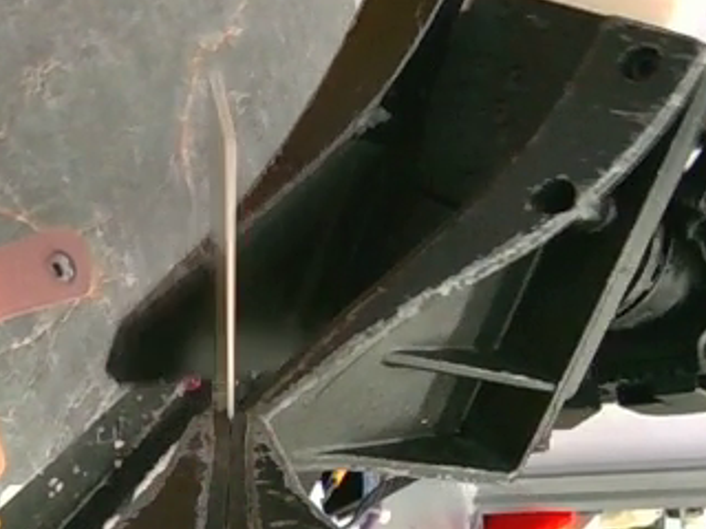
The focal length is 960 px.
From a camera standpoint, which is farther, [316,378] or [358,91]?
[358,91]

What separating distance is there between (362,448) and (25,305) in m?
0.155

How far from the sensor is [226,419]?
5.55 inches

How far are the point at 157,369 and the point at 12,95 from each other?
17.3 cm

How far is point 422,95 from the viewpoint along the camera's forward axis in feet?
0.726

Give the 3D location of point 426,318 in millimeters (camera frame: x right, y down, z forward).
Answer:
(14, 11, 194)

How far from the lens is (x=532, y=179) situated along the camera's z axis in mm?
193

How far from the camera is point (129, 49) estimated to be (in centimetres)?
39.5

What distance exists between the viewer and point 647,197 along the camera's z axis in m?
0.206

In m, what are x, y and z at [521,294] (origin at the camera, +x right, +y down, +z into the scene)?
(0.036, 0.007, 0.215)

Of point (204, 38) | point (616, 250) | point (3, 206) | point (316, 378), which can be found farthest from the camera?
point (204, 38)

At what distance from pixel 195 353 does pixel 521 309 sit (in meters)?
0.074

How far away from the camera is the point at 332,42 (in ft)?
2.146

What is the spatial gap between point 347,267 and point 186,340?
48 millimetres

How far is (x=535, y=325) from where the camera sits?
214mm

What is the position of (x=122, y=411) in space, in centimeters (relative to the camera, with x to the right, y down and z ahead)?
(-9.0, 5.7, 36.3)

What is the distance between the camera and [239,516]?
0.328ft

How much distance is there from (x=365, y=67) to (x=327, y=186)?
0.030m

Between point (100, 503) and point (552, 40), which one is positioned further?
point (100, 503)

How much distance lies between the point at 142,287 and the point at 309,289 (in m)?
0.182

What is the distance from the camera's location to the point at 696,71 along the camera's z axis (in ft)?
0.660

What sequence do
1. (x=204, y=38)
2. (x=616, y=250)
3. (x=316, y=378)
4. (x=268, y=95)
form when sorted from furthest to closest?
(x=268, y=95), (x=204, y=38), (x=616, y=250), (x=316, y=378)

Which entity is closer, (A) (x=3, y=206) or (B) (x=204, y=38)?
(A) (x=3, y=206)
